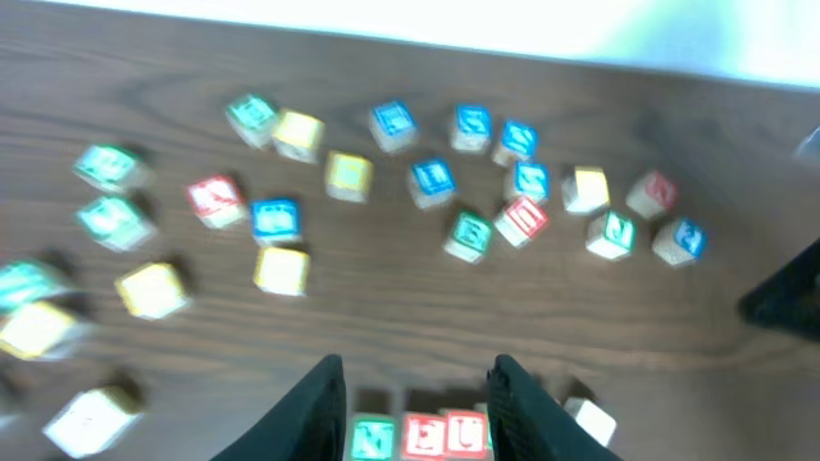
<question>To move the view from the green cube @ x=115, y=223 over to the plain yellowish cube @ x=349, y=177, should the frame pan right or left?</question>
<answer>right</answer>
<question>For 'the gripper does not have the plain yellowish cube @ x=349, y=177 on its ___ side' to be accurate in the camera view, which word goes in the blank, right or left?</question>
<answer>right</answer>
